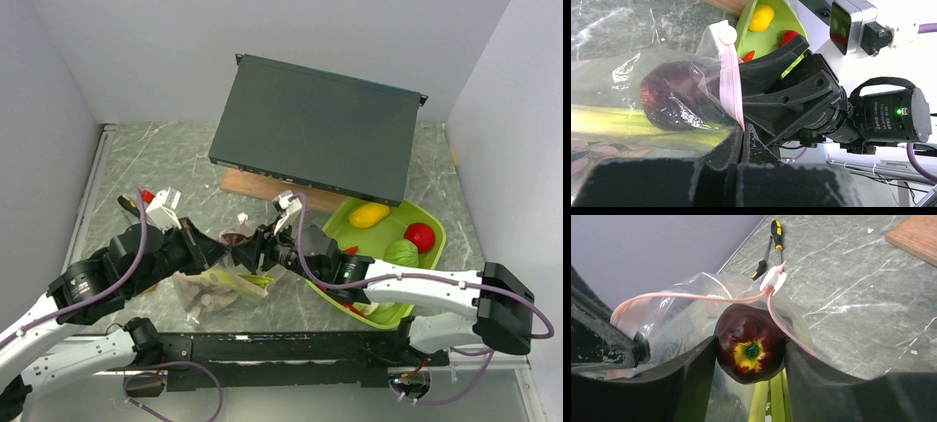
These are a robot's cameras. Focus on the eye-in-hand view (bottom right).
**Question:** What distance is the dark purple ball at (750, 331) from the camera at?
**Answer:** 127 millimetres

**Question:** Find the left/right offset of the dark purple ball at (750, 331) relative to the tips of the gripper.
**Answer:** Right 1 millimetre

